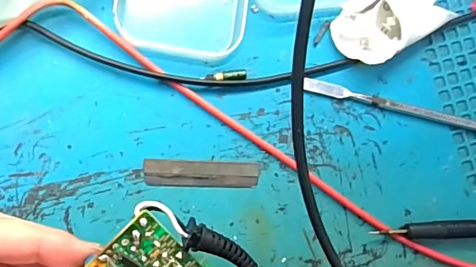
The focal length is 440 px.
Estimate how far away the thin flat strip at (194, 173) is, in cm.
22.1
